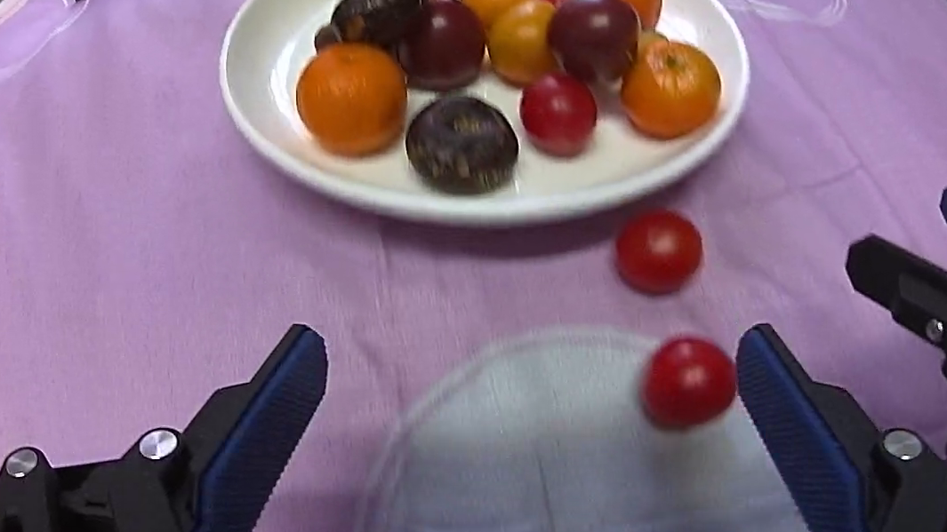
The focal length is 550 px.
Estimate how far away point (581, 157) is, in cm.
22.7
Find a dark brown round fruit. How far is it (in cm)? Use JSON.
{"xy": [461, 143], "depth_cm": 19.8}
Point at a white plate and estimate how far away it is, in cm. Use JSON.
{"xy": [268, 51], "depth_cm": 24.9}
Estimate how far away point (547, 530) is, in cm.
13.9
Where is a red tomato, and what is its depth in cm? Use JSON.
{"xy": [659, 247], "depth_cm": 18.5}
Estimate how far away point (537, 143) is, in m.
0.219
